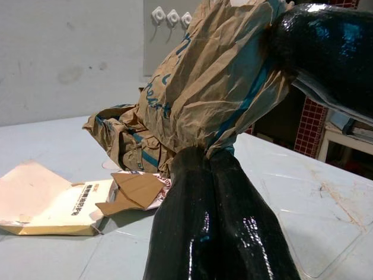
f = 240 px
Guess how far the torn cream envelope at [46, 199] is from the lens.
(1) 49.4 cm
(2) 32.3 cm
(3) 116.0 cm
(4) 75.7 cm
2
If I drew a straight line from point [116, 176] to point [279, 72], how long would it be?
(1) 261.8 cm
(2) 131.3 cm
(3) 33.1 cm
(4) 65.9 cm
3
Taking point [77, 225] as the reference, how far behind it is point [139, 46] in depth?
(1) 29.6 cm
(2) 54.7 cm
2
